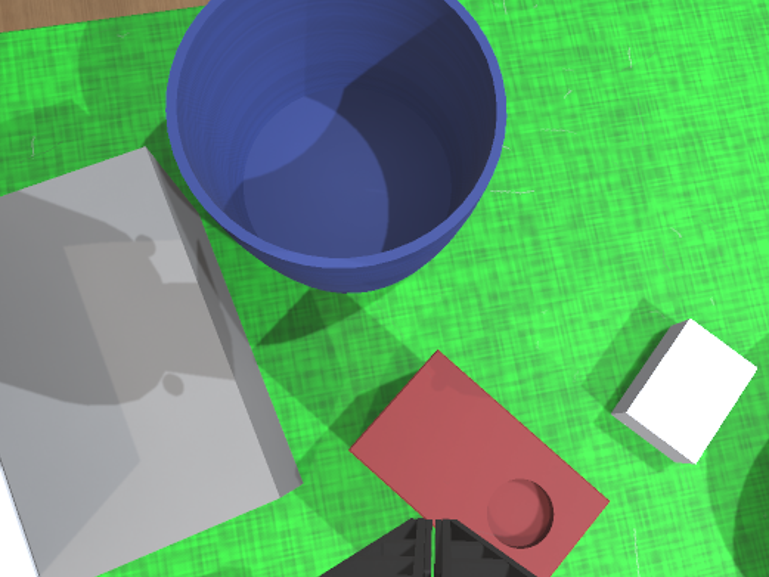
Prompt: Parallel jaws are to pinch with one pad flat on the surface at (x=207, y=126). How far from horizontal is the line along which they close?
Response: about 5 degrees

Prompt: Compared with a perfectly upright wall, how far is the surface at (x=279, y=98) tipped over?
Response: about 10 degrees

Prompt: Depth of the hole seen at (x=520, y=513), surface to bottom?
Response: about 0.2 inches

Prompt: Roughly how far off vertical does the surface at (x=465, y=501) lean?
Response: about 90 degrees

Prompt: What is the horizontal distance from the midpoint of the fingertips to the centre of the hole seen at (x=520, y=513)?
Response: about 1.3 inches

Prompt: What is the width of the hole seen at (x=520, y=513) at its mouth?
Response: about 0.8 inches

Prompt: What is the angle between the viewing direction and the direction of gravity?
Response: about 12 degrees

